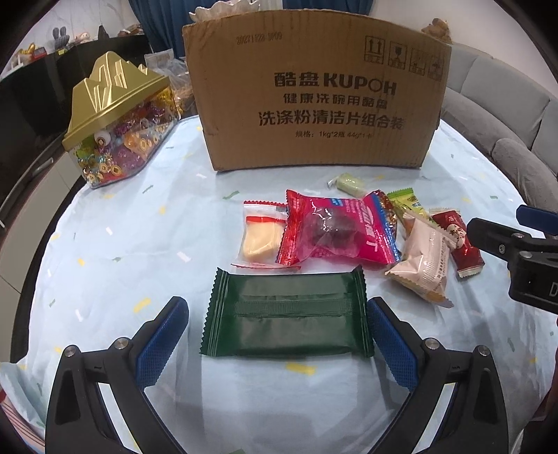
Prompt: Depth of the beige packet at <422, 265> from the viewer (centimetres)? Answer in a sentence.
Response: The beige packet at <422, 265> has a depth from the camera of 10.1 centimetres.

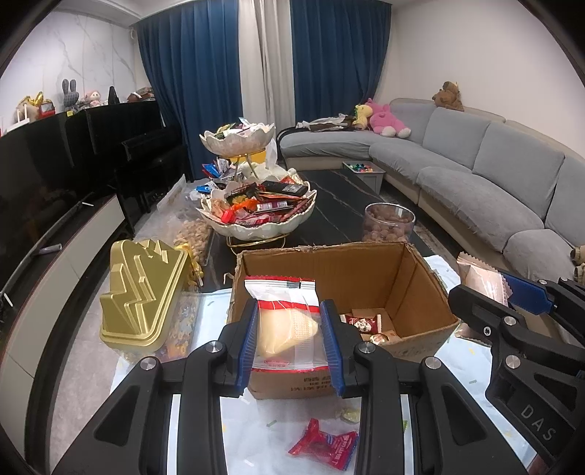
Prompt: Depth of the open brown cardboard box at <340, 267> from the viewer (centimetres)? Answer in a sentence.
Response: The open brown cardboard box at <340, 267> has a depth from the camera of 30.4 centimetres.

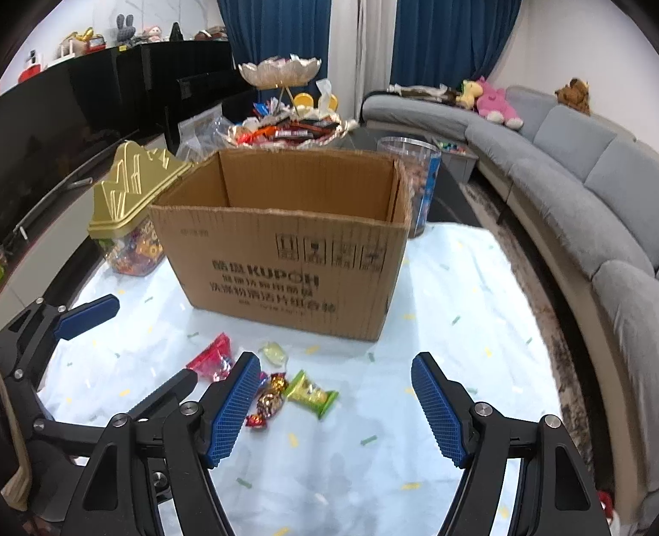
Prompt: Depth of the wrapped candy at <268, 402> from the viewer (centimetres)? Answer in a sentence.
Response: The wrapped candy at <268, 402> has a depth from the camera of 20.7 centimetres.

